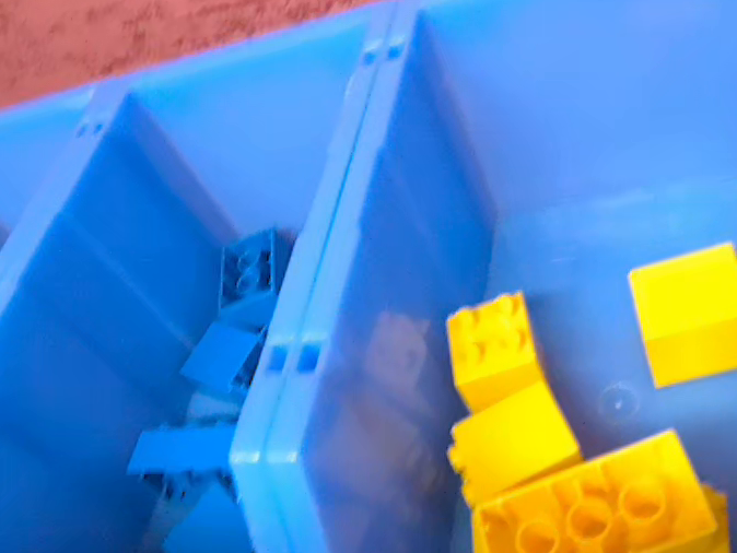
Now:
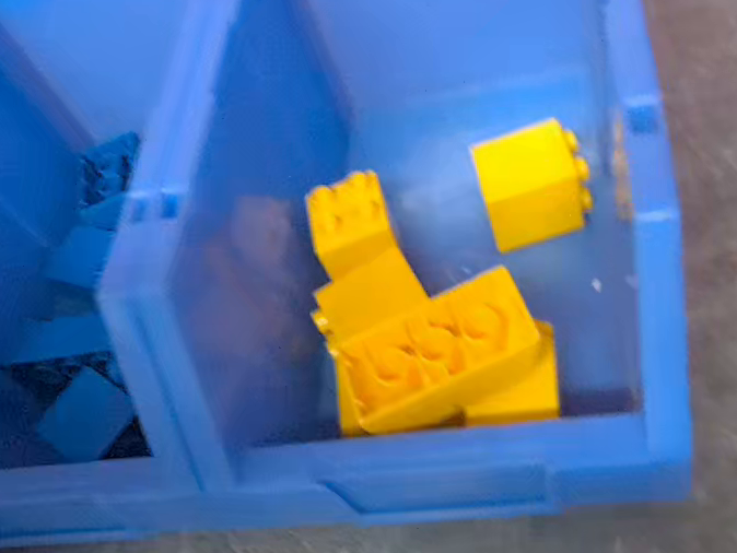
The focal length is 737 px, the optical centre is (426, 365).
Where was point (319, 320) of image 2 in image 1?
[455, 458]
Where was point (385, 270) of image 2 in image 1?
[529, 407]
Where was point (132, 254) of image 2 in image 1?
[269, 408]
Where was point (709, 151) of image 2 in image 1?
out of view
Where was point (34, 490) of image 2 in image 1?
out of view
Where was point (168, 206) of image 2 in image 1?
[308, 356]
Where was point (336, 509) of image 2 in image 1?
out of view
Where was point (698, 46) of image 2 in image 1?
out of view
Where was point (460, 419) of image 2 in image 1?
out of view
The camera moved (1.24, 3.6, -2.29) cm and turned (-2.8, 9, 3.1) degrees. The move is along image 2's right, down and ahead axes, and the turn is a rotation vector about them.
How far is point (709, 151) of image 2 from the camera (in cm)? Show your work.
Match in image 1: out of view, so can't triangulate
Depth by eye ≈ 32.6 cm
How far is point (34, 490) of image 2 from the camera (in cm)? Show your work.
Match in image 1: out of view, so can't triangulate
Depth by eye ≈ 25.9 cm
